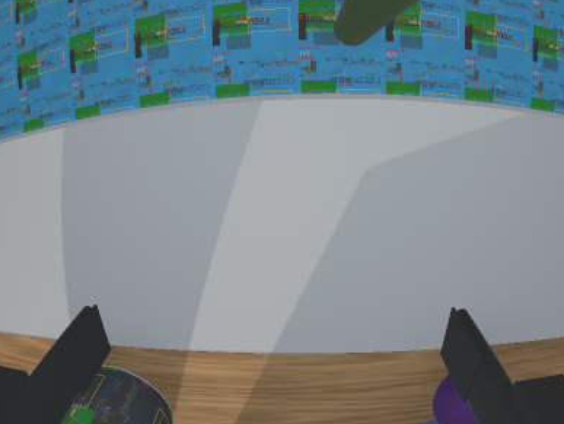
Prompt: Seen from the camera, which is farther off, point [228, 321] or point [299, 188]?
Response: point [228, 321]

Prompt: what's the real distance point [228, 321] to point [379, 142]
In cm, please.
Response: 10.7

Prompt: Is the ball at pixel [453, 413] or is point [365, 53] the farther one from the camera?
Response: point [365, 53]

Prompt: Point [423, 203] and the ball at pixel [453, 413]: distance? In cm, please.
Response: 10.3

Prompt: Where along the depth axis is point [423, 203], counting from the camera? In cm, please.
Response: 14.6

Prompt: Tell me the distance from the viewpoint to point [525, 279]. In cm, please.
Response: 15.3

